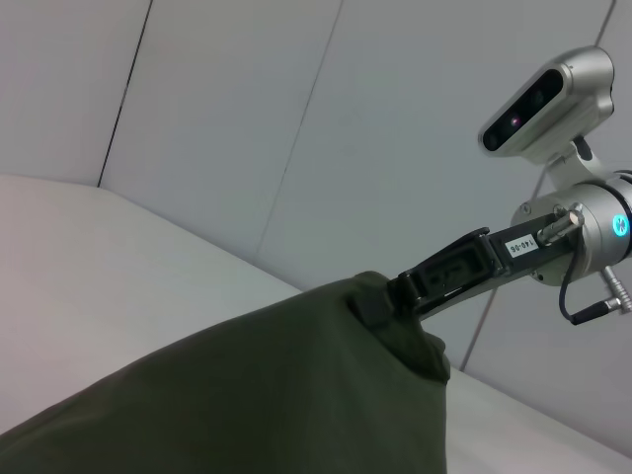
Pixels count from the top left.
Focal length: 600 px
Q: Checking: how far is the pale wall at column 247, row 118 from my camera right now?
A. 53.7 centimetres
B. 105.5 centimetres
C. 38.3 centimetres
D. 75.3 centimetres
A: B
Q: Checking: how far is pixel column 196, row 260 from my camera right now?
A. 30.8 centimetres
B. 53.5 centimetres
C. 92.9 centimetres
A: C
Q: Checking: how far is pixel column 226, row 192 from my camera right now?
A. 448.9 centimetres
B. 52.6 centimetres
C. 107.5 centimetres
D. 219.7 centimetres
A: C
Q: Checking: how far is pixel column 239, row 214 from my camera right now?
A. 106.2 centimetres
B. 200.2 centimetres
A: A
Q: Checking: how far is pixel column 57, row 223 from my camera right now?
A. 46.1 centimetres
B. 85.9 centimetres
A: B
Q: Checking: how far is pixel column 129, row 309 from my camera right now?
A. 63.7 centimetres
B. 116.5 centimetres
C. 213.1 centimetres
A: A
